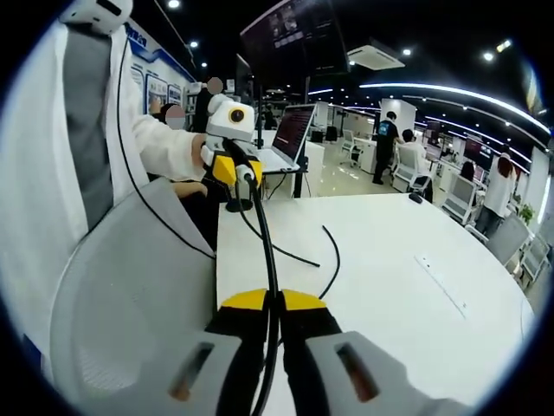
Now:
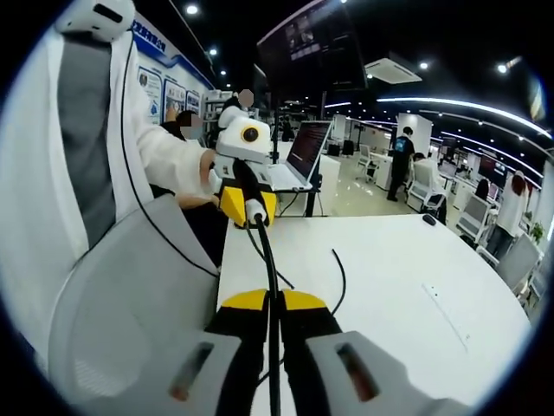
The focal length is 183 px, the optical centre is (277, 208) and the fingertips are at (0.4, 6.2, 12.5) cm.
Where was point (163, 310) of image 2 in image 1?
[163, 292]
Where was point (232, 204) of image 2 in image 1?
[223, 167]
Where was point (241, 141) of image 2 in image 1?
[229, 122]
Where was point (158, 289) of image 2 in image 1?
[157, 270]
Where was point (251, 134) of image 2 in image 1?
[238, 115]
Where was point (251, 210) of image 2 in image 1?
[241, 171]
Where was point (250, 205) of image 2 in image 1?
[240, 168]
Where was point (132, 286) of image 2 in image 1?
[131, 269]
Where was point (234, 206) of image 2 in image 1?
[225, 168]
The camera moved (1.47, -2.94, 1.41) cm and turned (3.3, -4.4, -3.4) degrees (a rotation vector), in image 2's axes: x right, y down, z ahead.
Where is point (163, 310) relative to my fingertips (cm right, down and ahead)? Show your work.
In image 1: (163, 292)
Lens distortion: too large to triangulate
Depth ≈ 22.8 cm
Right of the camera ≈ -19.3 cm
Down from the camera ≈ 17.2 cm
Offset = (right, down, depth) − fingertips = (-19.3, 17.2, 22.8) − (0.4, 6.2, 12.5) = (-19.7, 11.0, 10.3) cm
Between the fingers? no
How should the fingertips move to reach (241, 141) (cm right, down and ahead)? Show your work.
In image 1: (229, 122)
Lens distortion: too large to triangulate
Depth ≈ 25.2 cm
Right of the camera ≈ -5.2 cm
Down from the camera ≈ -9.9 cm
Offset = (right, down, depth) − fingertips = (-5.2, -9.9, 25.2) − (0.4, 6.2, 12.5) = (-5.6, -16.1, 12.7) cm
Between the fingers? no
